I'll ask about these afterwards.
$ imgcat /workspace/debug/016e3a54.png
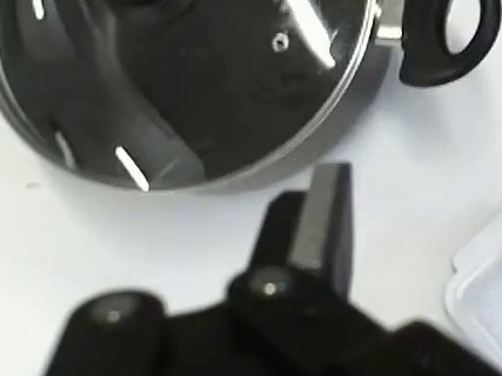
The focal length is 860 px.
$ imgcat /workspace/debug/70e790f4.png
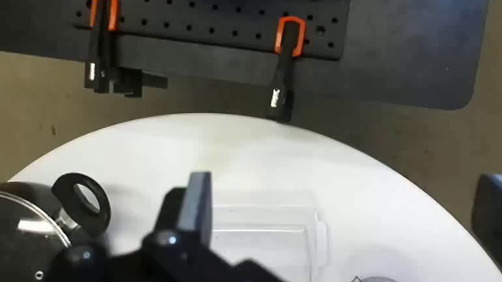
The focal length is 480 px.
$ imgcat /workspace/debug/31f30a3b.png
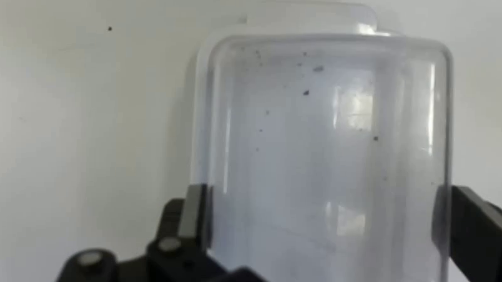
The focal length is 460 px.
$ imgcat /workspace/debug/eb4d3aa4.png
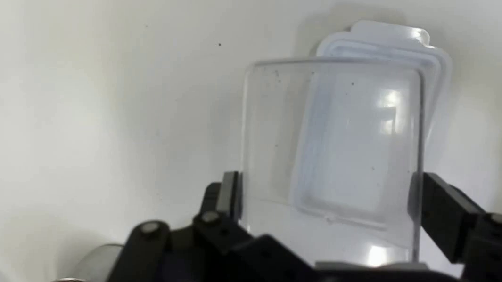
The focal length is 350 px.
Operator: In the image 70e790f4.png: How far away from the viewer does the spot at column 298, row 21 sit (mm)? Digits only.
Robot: 489
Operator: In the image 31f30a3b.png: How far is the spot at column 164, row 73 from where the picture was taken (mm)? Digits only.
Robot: 229
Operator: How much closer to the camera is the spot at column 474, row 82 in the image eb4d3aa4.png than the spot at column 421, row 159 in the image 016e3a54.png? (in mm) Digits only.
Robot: 311
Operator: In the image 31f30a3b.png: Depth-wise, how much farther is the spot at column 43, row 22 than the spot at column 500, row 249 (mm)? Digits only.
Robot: 104
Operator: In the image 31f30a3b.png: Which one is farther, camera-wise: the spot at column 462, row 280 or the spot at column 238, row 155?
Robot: spot at column 462, row 280
